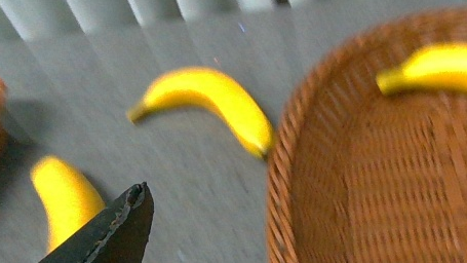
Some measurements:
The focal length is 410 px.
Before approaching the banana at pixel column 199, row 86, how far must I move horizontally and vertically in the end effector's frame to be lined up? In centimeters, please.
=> 8 centimeters left, 13 centimeters down
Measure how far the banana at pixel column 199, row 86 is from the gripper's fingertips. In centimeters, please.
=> 32 centimeters
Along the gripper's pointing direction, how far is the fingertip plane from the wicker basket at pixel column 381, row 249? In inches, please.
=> 4 inches
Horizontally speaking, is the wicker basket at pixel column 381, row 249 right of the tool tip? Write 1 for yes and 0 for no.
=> 1
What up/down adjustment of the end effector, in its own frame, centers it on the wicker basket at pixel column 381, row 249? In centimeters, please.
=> 14 centimeters down
